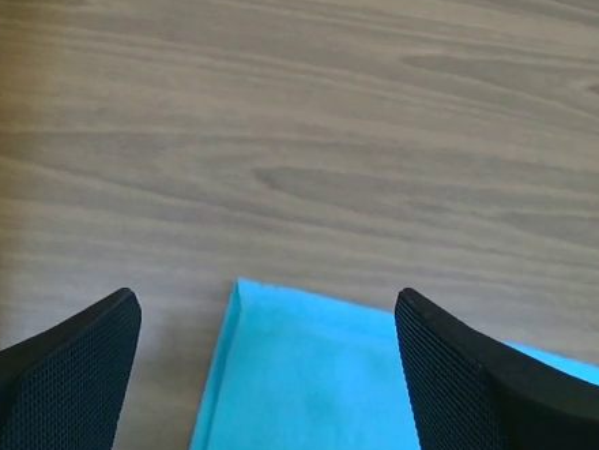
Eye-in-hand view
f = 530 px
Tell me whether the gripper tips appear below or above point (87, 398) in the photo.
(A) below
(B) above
B
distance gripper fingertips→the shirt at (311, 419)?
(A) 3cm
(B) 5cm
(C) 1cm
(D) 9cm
D
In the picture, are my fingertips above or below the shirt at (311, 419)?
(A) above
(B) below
A
